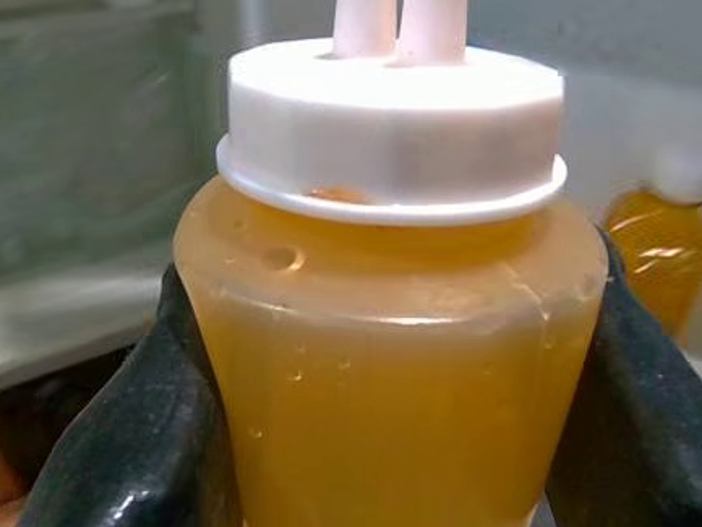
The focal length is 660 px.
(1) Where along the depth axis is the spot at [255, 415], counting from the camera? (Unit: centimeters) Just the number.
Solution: 6.4
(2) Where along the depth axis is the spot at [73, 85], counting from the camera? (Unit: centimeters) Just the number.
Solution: 50.0
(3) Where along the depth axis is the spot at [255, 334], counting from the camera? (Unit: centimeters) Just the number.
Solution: 6.0
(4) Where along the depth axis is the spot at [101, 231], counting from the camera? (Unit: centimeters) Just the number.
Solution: 58.6
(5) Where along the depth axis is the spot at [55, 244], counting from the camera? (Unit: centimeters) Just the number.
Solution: 57.0
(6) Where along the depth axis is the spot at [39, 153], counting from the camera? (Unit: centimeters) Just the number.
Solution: 52.0
